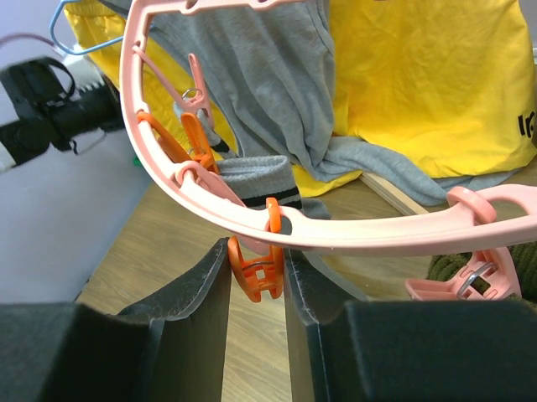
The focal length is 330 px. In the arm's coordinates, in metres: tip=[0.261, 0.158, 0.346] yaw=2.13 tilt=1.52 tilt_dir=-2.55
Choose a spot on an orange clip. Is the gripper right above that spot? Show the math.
Orange clip: at (262, 270)
Spot straight below the gripper: (257, 246)
Offset right in the image: about 0.005 m
Offset up in the image: about -0.013 m
Image right, in the arm's axes = (cos(yaw), sin(yaw)) = (cos(2.13), sin(2.13)) = (-0.531, 0.848)
Image up, in the arm's axes = (-sin(yaw), cos(yaw)) = (-0.848, -0.531)
Move = offset right * image right + offset up * image up = 0.005 * (-0.531, 0.848) + (-0.013) * (-0.848, -0.531) = (0.008, 0.011) m
New position = tip + move = (0.261, 0.158) + (0.008, 0.011) = (0.269, 0.169) m
Length of the move = sqrt(0.008^2 + 0.011^2) = 0.014 m
Lined up (within 0.02 m)? 0.014 < 0.02, so yes
